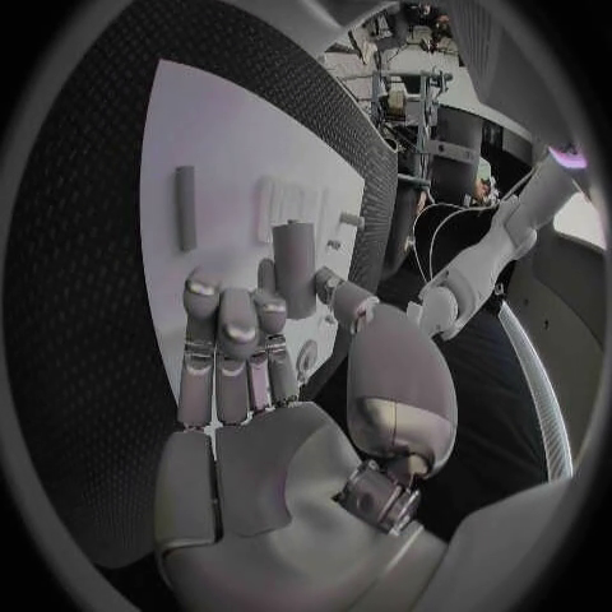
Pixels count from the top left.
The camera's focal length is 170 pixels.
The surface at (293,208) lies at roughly 20 centimeters from the camera.
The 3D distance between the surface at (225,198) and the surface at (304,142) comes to 12 centimeters.
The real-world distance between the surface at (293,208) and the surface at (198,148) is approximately 13 centimeters.
